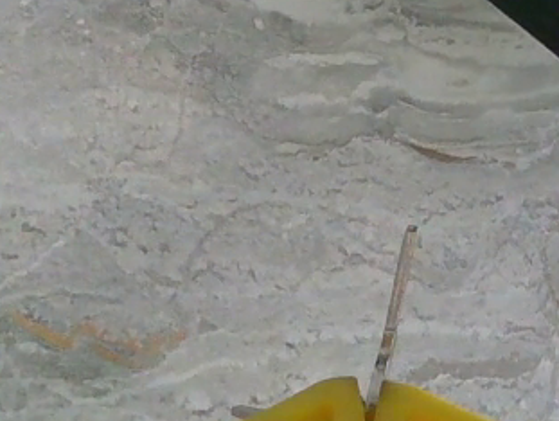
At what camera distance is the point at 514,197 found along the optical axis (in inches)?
7.82

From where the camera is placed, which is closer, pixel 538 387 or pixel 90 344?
pixel 90 344

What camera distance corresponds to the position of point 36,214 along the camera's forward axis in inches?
5.50

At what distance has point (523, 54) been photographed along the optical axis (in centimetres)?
20.9

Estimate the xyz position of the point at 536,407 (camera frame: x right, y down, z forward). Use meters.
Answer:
(0.071, 0.054, 0.192)

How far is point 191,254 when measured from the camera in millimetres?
153

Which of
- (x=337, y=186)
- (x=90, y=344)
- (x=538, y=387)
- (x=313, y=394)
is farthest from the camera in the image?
(x=538, y=387)

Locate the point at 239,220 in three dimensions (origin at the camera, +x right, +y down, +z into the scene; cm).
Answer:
(-0.8, 0.2, 15.9)

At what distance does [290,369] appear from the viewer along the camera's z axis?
0.16 m

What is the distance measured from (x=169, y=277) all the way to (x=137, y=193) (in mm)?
19

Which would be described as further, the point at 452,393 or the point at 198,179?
the point at 452,393

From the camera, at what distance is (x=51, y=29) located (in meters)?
0.14

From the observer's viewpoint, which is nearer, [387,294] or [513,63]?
[387,294]

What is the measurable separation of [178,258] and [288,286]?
0.086ft

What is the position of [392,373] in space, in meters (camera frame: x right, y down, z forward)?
(0.028, 0.039, 0.172)

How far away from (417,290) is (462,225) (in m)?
0.02

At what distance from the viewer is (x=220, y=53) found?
162mm

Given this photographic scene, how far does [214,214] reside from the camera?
0.16 m

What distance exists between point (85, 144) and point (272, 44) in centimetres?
5.1

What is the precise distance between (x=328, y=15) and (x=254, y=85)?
30mm

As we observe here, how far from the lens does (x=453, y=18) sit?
19.7 cm

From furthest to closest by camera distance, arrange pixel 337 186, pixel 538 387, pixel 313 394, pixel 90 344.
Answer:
pixel 538 387 > pixel 337 186 > pixel 90 344 > pixel 313 394
